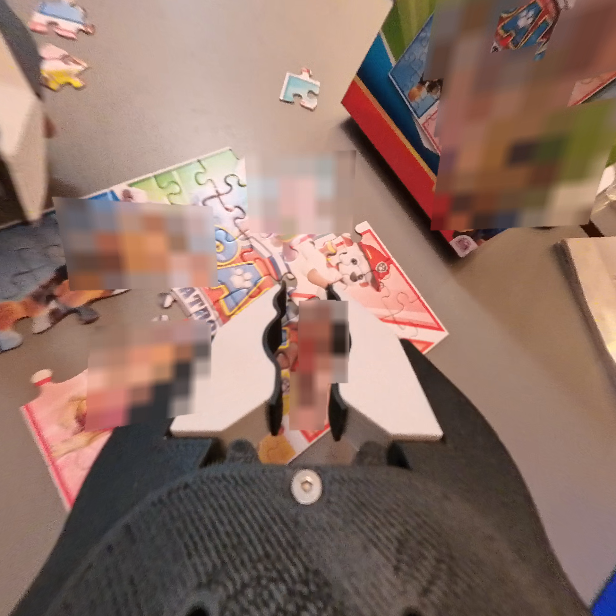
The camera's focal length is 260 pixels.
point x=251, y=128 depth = 9.1 in
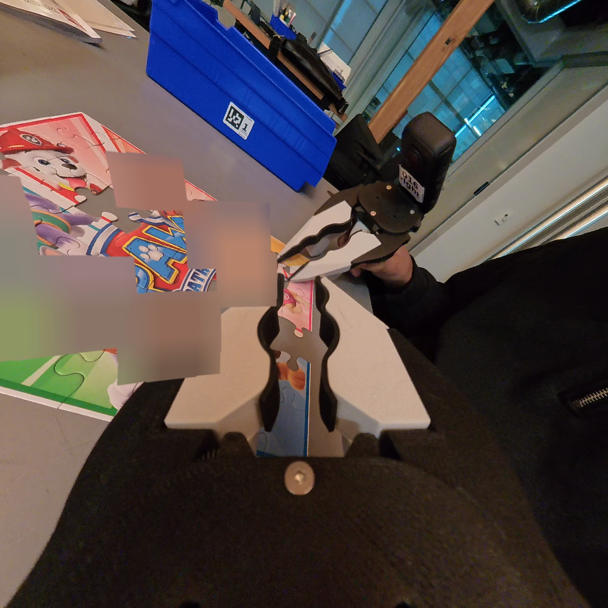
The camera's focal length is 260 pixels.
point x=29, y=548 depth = 3.3 in
